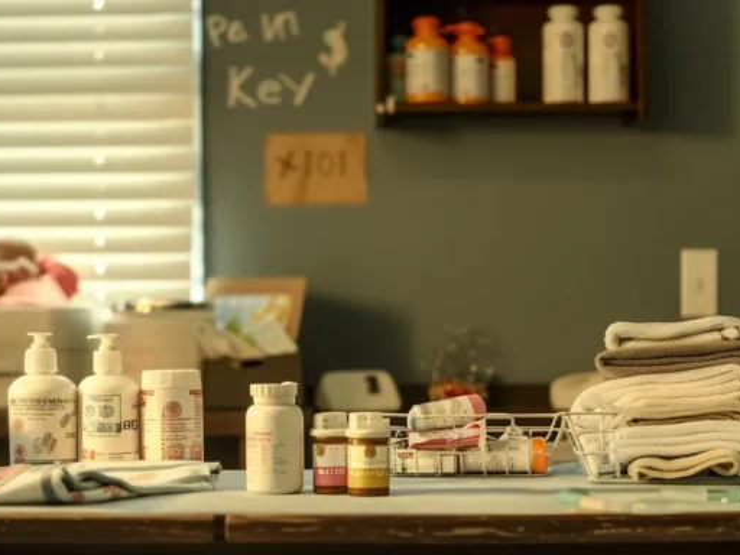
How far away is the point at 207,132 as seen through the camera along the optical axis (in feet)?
10.2

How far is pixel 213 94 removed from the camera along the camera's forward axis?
3.12 metres

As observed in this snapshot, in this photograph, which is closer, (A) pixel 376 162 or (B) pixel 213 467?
(B) pixel 213 467

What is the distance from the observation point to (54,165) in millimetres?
3154

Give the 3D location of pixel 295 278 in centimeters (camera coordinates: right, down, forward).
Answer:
(-16, 0, 308)

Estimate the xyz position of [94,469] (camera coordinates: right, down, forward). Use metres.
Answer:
(-0.26, 0.18, 1.38)

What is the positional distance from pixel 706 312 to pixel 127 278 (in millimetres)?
1236

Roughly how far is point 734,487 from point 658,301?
5.46 feet

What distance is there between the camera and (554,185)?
10.3ft

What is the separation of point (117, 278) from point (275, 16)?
2.17ft

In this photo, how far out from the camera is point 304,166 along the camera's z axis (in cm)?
311

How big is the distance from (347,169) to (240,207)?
0.80 ft

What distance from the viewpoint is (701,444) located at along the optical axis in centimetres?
153

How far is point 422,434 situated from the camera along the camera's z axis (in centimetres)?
163

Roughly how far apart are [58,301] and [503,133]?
1006 millimetres

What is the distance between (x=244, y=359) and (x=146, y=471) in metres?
1.32

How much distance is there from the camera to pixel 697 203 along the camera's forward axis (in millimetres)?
3154

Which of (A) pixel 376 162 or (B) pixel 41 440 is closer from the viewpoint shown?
(B) pixel 41 440

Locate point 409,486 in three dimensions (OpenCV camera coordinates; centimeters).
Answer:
(4, 22, 153)

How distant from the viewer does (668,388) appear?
1.58 metres
